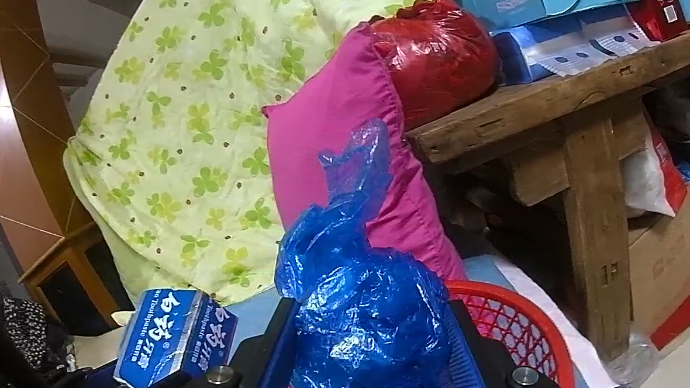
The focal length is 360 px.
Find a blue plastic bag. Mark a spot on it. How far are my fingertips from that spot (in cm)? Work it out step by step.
Where the fingertips would meet: at (369, 310), depth ≈ 12.9 cm
Blue plastic bag: at (371, 340), depth ≈ 10.3 cm
Ahead = object depth - fingertip depth = 10.3 - 12.9 = -2.6 cm
Right of the fingertips ≈ 0.1 cm
Down from the fingertips ≈ 0.2 cm
Straight-line distance = √(ahead² + right² + down²) = √((-2.6)² + 0.1² + 0.2²) = 2.6 cm
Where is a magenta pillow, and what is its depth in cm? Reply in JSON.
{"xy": [352, 90], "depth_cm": 31.1}
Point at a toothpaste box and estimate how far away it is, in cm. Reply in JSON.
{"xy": [179, 333], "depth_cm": 21.2}
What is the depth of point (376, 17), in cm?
48.2
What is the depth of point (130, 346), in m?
0.20
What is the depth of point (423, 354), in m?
0.10
